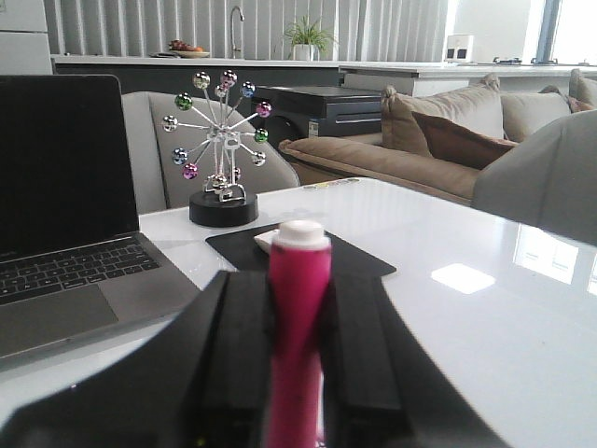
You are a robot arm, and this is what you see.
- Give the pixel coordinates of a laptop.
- x=56, y=187
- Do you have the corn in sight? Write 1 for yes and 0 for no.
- 0
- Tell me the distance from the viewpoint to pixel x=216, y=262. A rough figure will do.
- 55 cm
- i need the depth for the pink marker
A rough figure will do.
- 11 cm
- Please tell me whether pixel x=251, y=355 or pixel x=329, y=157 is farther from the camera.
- Pixel x=329, y=157
